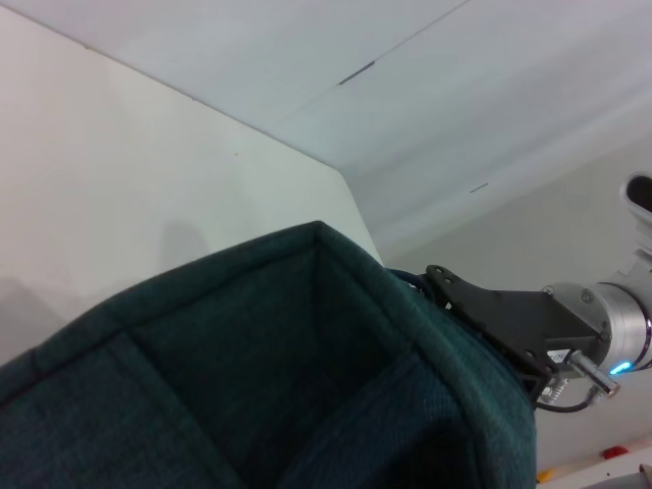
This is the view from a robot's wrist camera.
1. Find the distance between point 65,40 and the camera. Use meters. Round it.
0.45
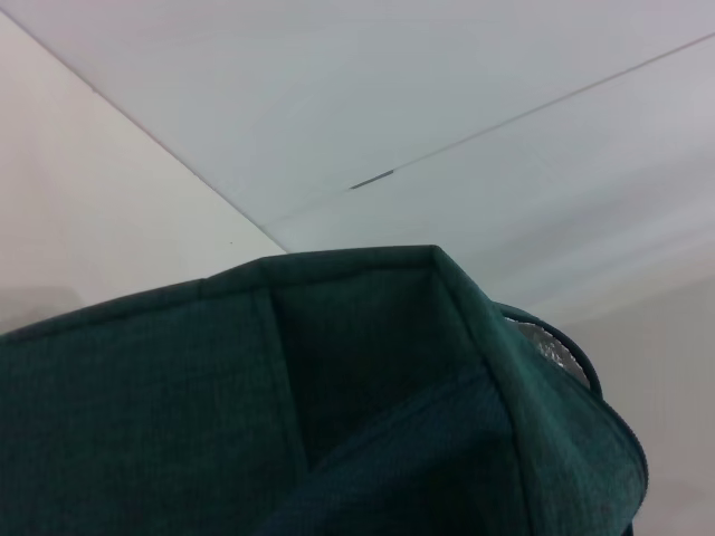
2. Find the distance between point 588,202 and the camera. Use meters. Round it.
0.87
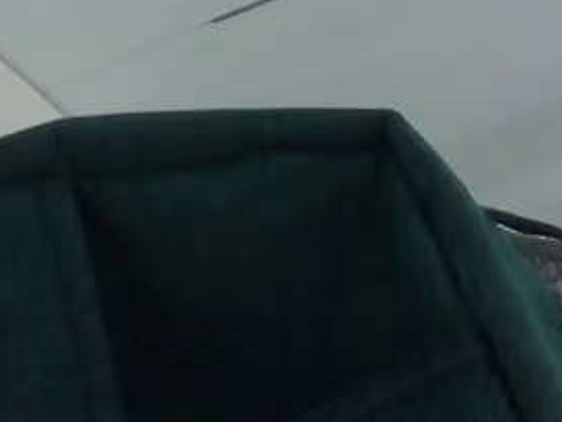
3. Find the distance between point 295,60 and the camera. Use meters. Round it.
0.74
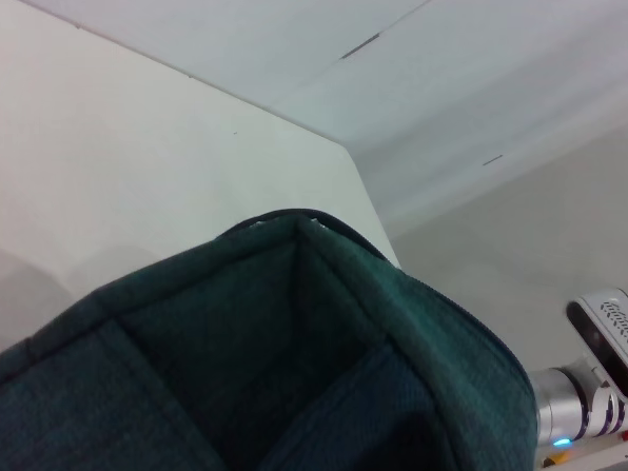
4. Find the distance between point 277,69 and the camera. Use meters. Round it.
0.63
